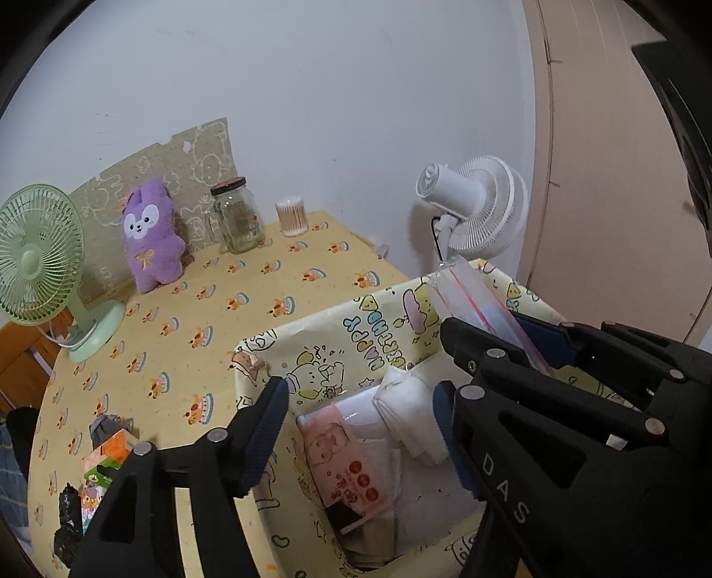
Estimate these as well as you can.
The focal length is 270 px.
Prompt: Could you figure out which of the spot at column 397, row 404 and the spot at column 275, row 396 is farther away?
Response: Comparing the spot at column 397, row 404 with the spot at column 275, row 396, the object at greater depth is the spot at column 397, row 404.

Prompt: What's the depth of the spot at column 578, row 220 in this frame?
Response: Seen from the camera, the spot at column 578, row 220 lies at a depth of 73.3 centimeters.

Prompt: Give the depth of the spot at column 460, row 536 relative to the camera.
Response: Measured from the camera, the spot at column 460, row 536 is 12.2 centimeters away.

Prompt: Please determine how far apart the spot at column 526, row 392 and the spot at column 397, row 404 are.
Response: As the crow flies, the spot at column 526, row 392 to the spot at column 397, row 404 is 12.1 centimeters.

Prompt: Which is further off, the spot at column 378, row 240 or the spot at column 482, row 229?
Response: Of the two, the spot at column 378, row 240 and the spot at column 482, row 229, the farther is the spot at column 378, row 240.

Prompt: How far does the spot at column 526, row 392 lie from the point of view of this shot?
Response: The spot at column 526, row 392 is at a depth of 6.7 centimeters.

